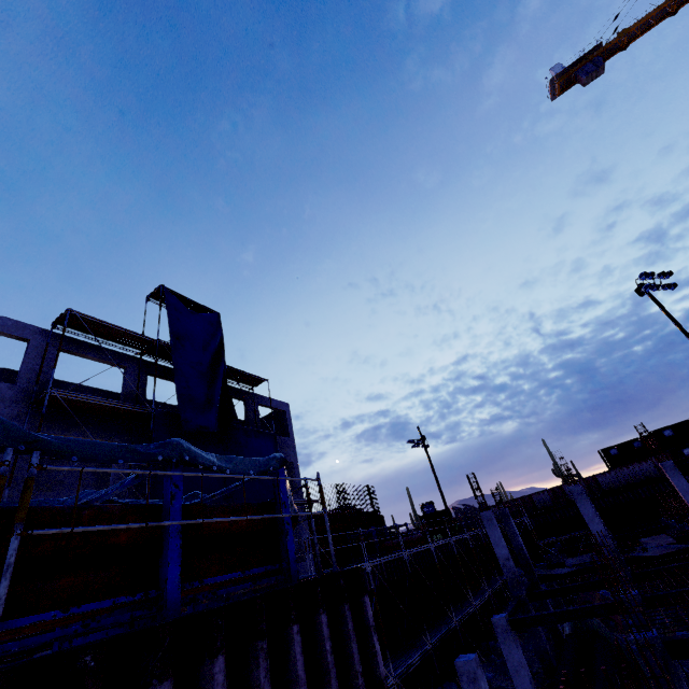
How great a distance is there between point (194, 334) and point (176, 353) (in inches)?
81.7

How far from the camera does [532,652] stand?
2075cm

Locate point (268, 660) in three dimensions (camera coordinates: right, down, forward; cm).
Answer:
(-74, 310, 338)

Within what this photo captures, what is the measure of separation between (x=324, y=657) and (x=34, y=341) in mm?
17498

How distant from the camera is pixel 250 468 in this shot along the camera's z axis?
202 inches

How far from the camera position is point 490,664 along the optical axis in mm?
20078

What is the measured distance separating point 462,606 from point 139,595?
2697 centimetres

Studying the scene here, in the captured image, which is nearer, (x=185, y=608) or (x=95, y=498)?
(x=95, y=498)

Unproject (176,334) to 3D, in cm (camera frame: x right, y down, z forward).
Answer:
(-922, -56, 1886)

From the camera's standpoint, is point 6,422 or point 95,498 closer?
point 6,422

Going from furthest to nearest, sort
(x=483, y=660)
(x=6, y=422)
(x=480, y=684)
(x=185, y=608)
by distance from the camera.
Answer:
(x=483, y=660)
(x=185, y=608)
(x=480, y=684)
(x=6, y=422)

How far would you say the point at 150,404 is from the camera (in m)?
22.3

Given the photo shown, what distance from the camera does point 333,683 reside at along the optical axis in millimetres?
3758

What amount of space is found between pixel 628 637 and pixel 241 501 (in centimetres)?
2451

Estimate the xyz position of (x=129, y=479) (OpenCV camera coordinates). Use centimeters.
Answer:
(-283, 178, 454)

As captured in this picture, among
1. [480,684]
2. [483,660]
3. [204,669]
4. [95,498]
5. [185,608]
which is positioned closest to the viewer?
[204,669]

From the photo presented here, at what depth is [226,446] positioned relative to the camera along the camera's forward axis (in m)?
18.4

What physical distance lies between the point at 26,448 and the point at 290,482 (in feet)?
77.5

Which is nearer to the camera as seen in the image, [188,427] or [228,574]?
[228,574]

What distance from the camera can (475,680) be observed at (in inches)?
409

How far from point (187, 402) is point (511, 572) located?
19.5 meters

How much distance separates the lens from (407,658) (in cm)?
1557

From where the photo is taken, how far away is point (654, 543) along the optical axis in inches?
882
